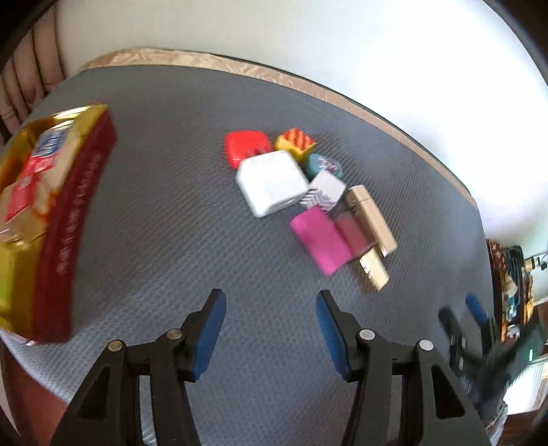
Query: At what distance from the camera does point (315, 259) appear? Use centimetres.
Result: 20.0 cm
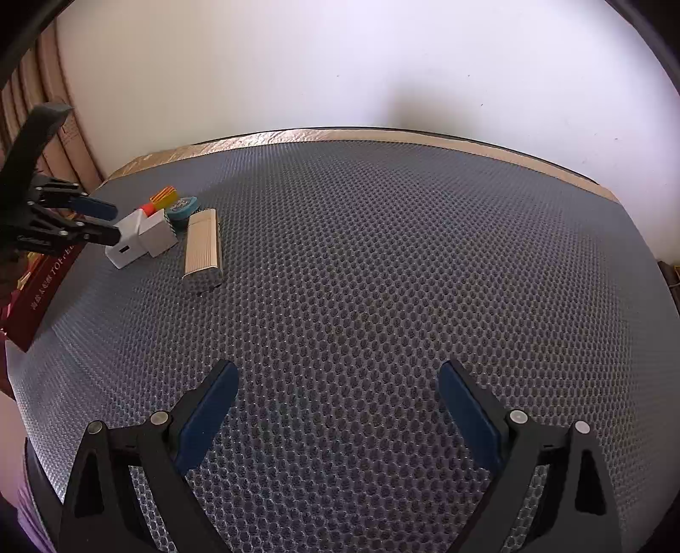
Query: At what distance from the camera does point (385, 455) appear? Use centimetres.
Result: 9.8 cm
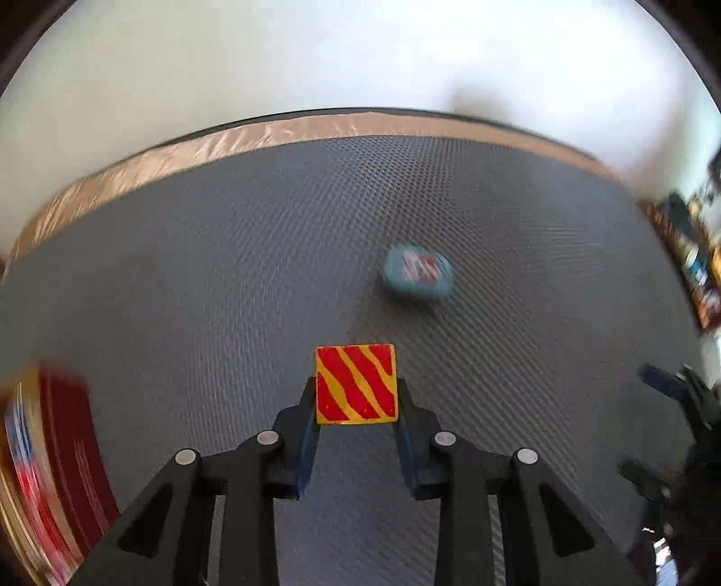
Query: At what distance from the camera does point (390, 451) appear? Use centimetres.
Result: 12.4 cm
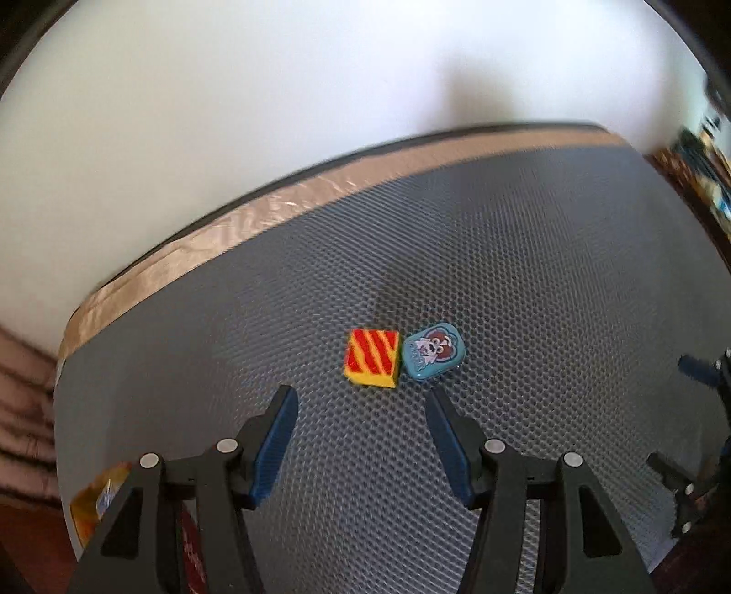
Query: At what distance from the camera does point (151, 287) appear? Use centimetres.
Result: 31.5 cm
